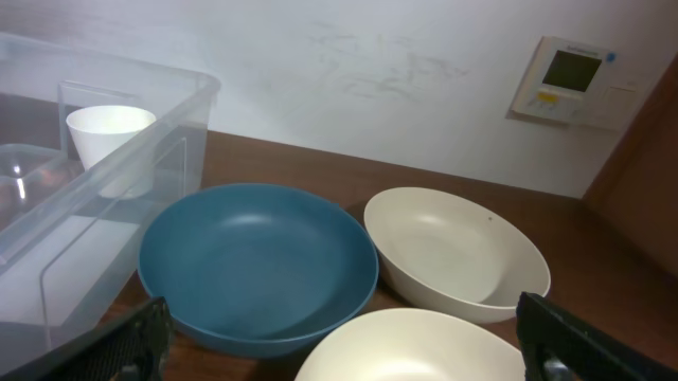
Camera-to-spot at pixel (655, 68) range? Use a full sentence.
Seen from the camera, the spot at pixel (655, 68) lies at a depth of 58.4 cm.
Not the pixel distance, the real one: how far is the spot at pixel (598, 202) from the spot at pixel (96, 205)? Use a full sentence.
The actual distance between the spot at pixel (598, 202) and the spot at pixel (96, 205) is close to 80.5 cm.
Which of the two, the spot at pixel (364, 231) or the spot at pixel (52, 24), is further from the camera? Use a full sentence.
Looking at the spot at pixel (364, 231) and the spot at pixel (52, 24), the one further back is the spot at pixel (52, 24).
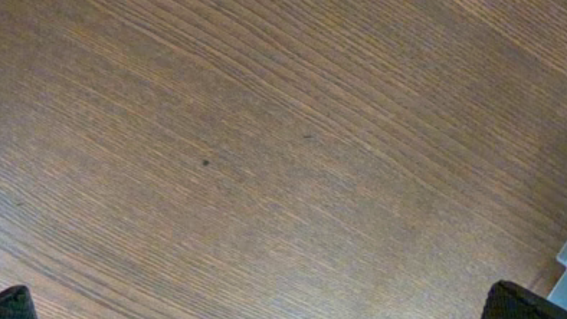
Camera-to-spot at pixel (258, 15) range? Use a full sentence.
Seen from the camera, the spot at pixel (258, 15) lies at a depth of 27.0 cm.
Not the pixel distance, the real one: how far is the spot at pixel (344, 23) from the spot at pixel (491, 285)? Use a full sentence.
The actual distance between the spot at pixel (344, 23) and the spot at pixel (491, 285) is close to 19.6 cm.
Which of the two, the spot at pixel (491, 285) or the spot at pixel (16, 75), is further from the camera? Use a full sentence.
Looking at the spot at pixel (491, 285) and the spot at pixel (16, 75), the one further back is the spot at pixel (491, 285).
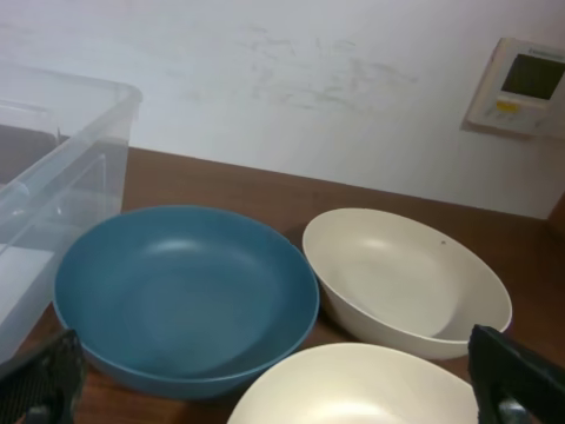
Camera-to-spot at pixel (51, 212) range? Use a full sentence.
Seen from the camera, the spot at pixel (51, 212) lies at a depth of 24.9 cm.
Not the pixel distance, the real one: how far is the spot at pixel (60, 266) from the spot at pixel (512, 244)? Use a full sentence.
The actual distance between the spot at pixel (60, 266) and the spot at pixel (512, 244) is close to 61.5 cm.
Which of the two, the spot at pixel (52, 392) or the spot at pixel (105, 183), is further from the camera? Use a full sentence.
Looking at the spot at pixel (52, 392) and the spot at pixel (105, 183), the one further back is the spot at pixel (105, 183).
